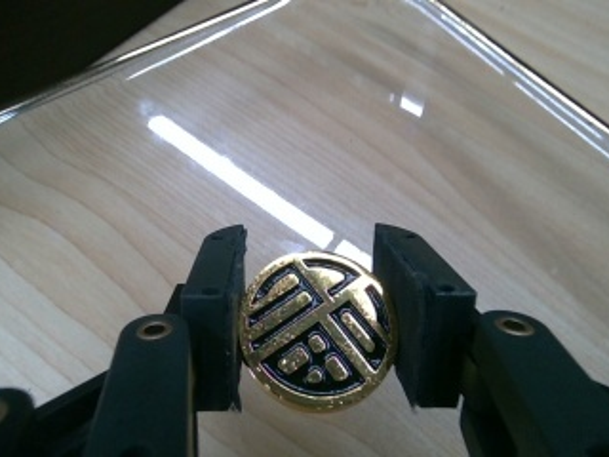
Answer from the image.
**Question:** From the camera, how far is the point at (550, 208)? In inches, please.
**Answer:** 6.9

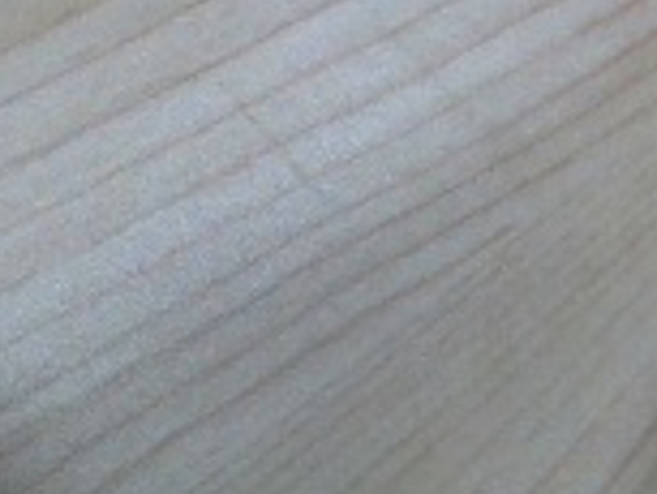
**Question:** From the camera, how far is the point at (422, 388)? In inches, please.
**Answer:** 3.9

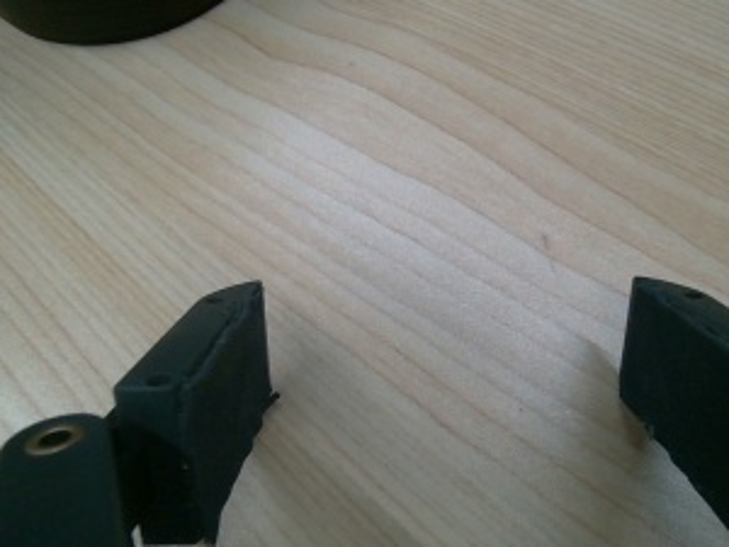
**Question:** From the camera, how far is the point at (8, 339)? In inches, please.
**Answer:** 4.6

